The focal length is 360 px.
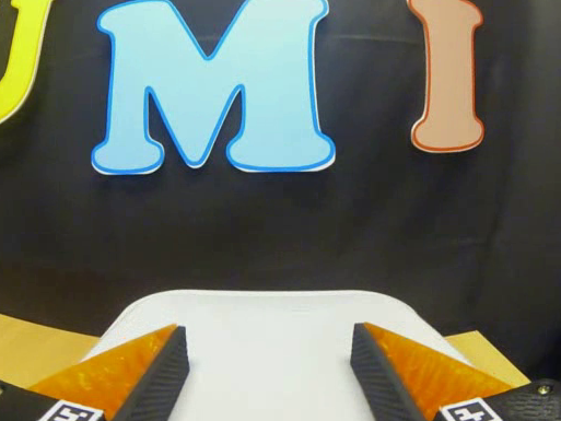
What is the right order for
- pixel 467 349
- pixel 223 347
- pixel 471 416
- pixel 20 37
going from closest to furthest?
pixel 471 416 → pixel 223 347 → pixel 20 37 → pixel 467 349

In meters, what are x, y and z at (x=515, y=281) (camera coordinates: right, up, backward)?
(0.473, -0.172, -0.578)

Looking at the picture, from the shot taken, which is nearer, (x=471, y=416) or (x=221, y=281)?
(x=471, y=416)

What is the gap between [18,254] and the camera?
1.620 feet

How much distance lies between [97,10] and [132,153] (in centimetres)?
27.8

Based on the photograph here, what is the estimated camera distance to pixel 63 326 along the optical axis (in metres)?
0.553

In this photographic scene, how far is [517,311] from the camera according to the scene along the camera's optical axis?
0.585 m

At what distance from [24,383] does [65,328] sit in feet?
0.619

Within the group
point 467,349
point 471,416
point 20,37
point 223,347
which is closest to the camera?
point 471,416

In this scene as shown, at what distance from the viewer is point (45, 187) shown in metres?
0.467

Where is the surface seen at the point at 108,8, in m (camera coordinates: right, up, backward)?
(-0.267, 0.351, -0.408)

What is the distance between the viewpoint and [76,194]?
47.3 centimetres

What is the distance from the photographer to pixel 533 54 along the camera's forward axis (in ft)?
1.528

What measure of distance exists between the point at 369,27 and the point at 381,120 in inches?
6.42

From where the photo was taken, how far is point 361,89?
1.520 ft

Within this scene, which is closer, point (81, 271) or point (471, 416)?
point (471, 416)

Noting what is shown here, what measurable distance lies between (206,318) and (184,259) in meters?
0.290

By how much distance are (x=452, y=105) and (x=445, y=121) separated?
0.034 meters

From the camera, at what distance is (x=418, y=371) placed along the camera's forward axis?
0.361ft

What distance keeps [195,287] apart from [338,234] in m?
0.239

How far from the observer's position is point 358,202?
51.3cm

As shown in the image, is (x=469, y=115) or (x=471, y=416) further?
(x=469, y=115)

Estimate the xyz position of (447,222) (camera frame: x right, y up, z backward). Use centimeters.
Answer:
(29.1, -2.8, -56.0)
